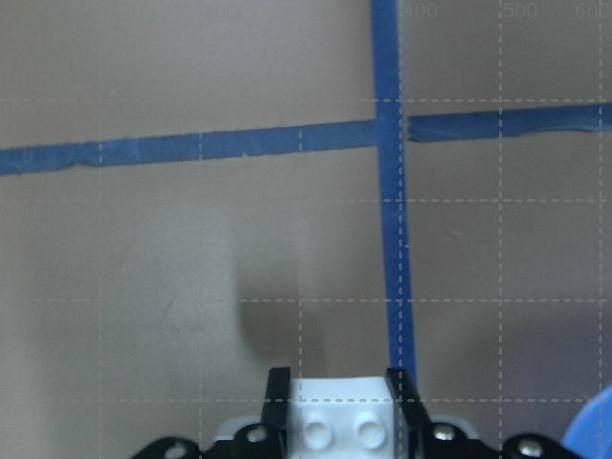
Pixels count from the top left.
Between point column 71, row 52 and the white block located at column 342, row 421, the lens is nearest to the white block located at column 342, row 421.
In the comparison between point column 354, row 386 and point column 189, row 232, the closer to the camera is point column 354, row 386.
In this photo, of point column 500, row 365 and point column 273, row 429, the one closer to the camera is point column 273, row 429.
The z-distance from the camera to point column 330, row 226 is 18.1 cm.
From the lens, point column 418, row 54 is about 17.6 cm away.
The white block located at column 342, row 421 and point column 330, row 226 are 7.3 cm apart.
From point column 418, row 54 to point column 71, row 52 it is 14.0 cm.
